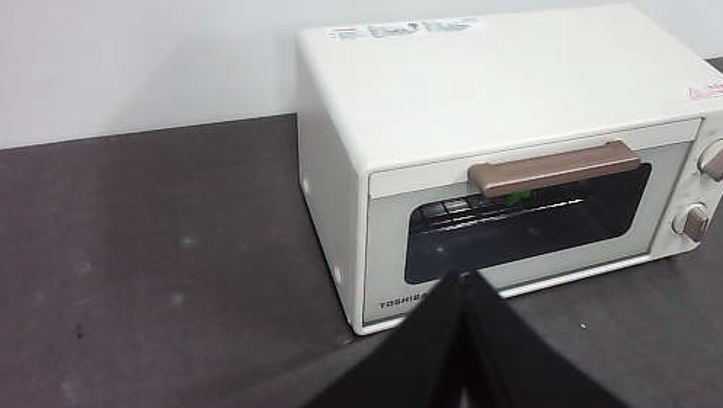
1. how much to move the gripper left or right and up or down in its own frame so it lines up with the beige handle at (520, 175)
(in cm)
The gripper should go 4.0 cm to the right and 10.6 cm down.
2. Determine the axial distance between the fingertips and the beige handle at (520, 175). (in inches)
13.1 in ahead.
